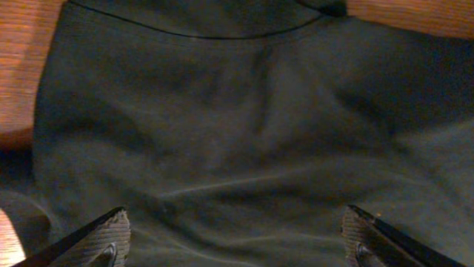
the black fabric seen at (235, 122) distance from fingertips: 4.5 inches
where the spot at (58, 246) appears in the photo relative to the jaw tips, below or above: below
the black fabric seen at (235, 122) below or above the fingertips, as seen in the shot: above
